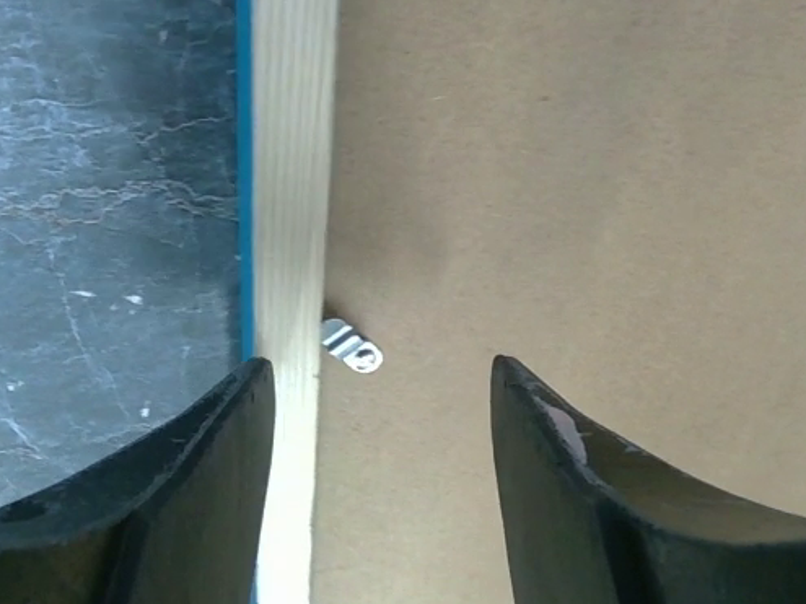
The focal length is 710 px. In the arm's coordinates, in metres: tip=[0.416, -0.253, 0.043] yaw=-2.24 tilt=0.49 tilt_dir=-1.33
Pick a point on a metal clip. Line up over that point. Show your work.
Metal clip: at (352, 349)
Spot straight below the gripper: (350, 319)
Offset right in the image ≈ 0.001 m
Offset up in the image ≈ -0.007 m
Image right, in the arm's axes = (cos(yaw), sin(yaw)) = (cos(-2.24), sin(-2.24)) = (-0.620, -0.784)
Image up, in the arm's axes = (-sin(yaw), cos(yaw)) = (0.784, -0.620)
Move = offset right · image right + offset up · image up = 0.001 · (-0.620, -0.784) + (-0.007) · (0.784, -0.620) = (-0.006, 0.004) m
Goal = tip + move = (0.416, -0.253) + (-0.006, 0.004) = (0.410, -0.249) m
Distance to move = √((-0.006)² + 0.004²) = 0.007 m
Already lined up (within 0.02 m)? 0.007 < 0.02, so yes
